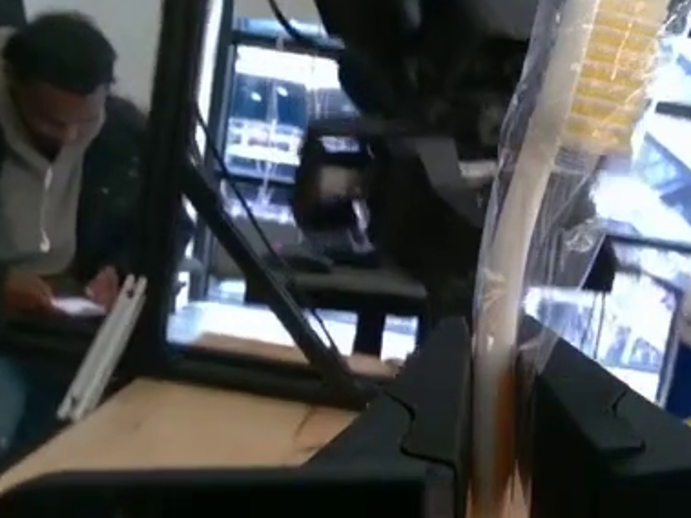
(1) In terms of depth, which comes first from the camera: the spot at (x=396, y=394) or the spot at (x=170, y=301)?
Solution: the spot at (x=396, y=394)
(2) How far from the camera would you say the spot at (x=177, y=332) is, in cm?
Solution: 69.8 centimetres
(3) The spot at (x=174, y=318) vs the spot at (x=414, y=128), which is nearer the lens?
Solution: the spot at (x=414, y=128)
